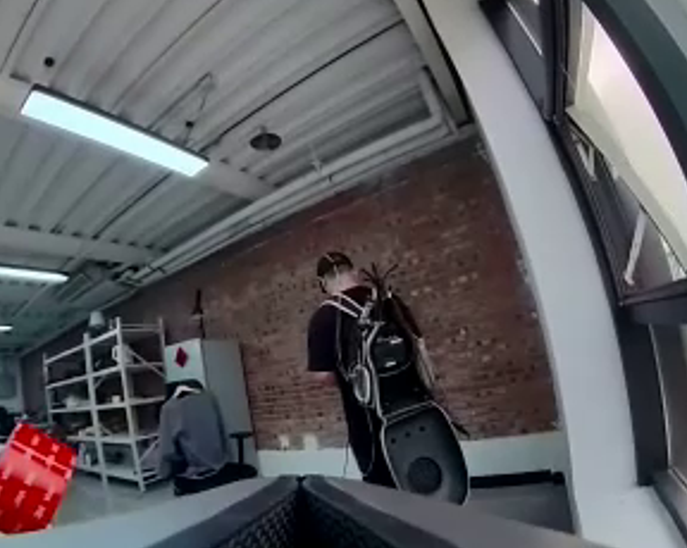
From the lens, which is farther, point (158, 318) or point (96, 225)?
point (158, 318)

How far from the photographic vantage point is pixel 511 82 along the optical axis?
4.868 feet

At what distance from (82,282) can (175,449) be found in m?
3.152

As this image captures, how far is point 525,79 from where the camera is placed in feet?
4.704

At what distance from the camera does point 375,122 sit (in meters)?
2.941

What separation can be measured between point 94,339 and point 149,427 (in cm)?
133.1

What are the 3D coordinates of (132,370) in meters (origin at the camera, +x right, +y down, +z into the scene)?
(-2.567, 1.168, 3.822)

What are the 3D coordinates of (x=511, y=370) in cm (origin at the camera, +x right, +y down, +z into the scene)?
(119.6, 66.3, 239.3)

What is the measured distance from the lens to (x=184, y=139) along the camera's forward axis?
2488 mm

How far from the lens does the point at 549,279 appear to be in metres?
1.336

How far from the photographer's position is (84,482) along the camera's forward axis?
3487mm

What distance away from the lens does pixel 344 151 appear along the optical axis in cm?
325.1

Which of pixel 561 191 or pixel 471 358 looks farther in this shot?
pixel 471 358

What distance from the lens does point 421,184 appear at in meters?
2.865

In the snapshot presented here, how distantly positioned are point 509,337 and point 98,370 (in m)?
4.753

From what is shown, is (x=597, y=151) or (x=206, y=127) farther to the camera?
(x=206, y=127)

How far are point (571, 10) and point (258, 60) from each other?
69.35 inches
